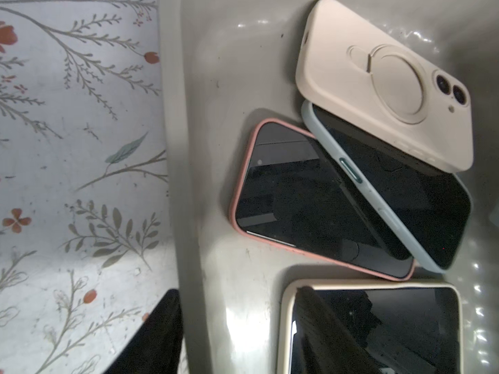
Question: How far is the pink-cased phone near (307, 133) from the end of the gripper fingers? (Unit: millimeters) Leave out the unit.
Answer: 103

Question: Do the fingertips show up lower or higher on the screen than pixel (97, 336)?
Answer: higher

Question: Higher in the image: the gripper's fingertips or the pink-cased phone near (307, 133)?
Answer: the pink-cased phone near (307, 133)

